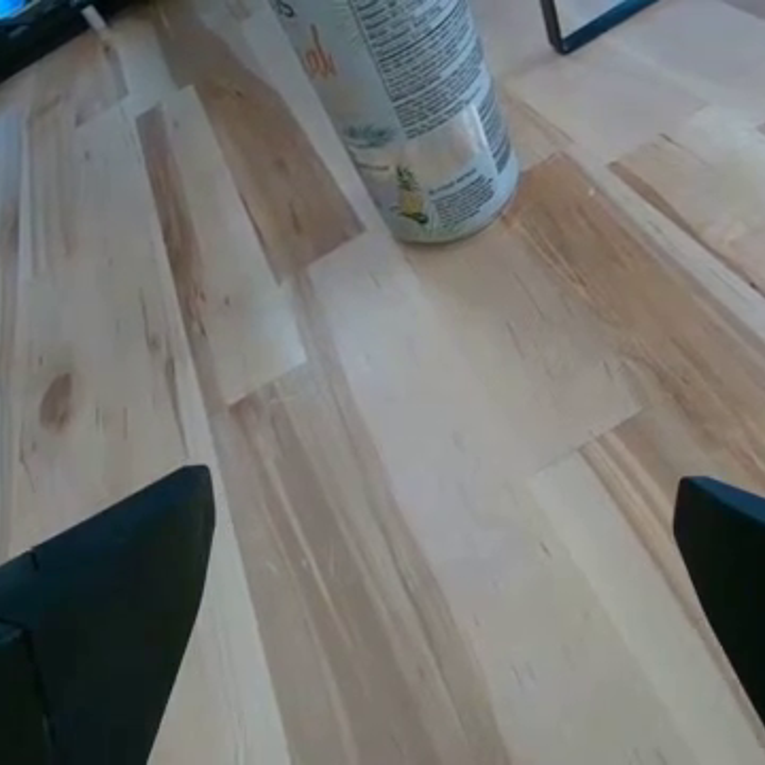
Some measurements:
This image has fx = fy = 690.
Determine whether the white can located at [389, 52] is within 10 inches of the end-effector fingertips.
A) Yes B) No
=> A)
